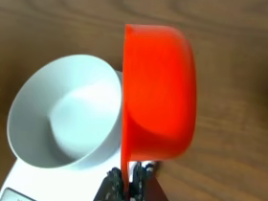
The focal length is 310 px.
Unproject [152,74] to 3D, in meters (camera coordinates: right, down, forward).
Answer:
(0.005, -0.008, 0.093)

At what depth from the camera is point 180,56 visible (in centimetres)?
9.7

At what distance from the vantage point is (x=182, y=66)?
3.74 inches

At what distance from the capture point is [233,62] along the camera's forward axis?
1.166 ft

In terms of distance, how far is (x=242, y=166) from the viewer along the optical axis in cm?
29.8

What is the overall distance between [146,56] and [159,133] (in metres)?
0.024

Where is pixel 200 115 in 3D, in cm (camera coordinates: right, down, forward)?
(7.1, 1.5, 33.6)

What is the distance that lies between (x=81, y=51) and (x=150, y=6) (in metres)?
0.118

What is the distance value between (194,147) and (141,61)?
24.2cm

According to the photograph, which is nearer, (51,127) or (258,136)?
(258,136)

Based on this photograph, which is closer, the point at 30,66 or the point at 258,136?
the point at 258,136

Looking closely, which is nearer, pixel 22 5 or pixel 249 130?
pixel 249 130

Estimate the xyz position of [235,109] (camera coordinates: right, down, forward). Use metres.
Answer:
(0.105, 0.009, 0.327)

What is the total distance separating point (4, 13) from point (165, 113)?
552mm

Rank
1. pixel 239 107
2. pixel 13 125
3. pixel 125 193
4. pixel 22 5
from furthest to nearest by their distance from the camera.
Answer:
pixel 22 5
pixel 239 107
pixel 13 125
pixel 125 193

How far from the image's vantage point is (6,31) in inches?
20.63

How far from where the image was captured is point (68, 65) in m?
0.324

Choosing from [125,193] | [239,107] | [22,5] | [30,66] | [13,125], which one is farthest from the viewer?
[22,5]

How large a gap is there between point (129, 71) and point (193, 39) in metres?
0.312

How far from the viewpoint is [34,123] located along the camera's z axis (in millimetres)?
325

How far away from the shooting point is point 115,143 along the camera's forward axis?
284mm

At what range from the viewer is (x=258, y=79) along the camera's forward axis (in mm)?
336
